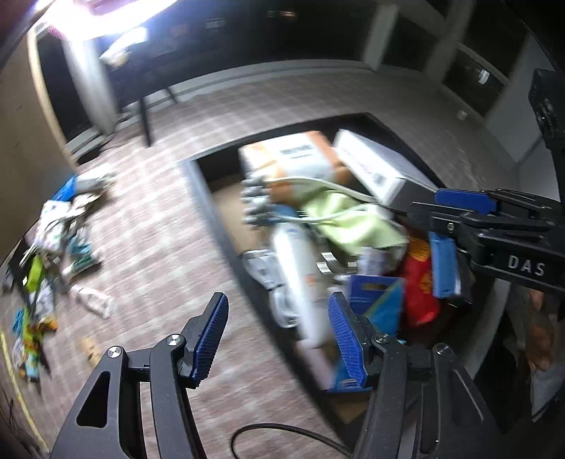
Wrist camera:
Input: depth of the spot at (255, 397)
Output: 16.8 cm.
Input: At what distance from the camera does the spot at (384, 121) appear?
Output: 39.7 cm.
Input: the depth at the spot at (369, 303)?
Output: 16.5 cm.
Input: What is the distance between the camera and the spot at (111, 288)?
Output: 19.5 cm.
